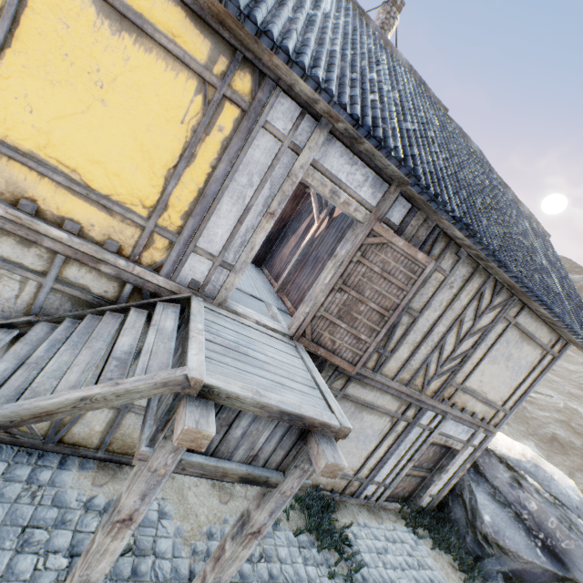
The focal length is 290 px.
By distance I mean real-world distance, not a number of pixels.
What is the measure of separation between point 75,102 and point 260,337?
3.30 metres

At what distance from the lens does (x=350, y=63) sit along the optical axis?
4.05 meters

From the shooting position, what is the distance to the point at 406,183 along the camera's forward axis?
3.92 meters

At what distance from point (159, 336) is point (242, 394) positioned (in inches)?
43.8

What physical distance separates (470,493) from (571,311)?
5.55 meters

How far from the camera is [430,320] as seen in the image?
547cm

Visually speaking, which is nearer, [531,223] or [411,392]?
[411,392]

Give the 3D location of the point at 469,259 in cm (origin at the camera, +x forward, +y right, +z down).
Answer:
(521, 318, -58)

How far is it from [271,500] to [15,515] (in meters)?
3.05

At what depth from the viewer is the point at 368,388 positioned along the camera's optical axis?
565cm

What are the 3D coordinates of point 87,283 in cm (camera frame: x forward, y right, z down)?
(358, -250, -10)

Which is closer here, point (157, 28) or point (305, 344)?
point (157, 28)

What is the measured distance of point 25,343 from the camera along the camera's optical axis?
2.99 meters

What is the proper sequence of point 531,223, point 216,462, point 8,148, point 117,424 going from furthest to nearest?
point 531,223
point 117,424
point 8,148
point 216,462

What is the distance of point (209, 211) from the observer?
3.68m

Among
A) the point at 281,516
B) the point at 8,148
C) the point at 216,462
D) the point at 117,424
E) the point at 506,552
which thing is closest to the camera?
the point at 216,462

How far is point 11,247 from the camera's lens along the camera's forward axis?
3236mm

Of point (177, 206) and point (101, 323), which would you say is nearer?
point (101, 323)

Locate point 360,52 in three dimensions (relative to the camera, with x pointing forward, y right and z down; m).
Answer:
(4.66, 1.10, -3.82)

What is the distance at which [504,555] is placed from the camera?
23.0ft

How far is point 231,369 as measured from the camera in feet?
9.34

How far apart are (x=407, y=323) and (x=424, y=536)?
18.5ft

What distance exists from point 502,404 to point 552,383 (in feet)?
171
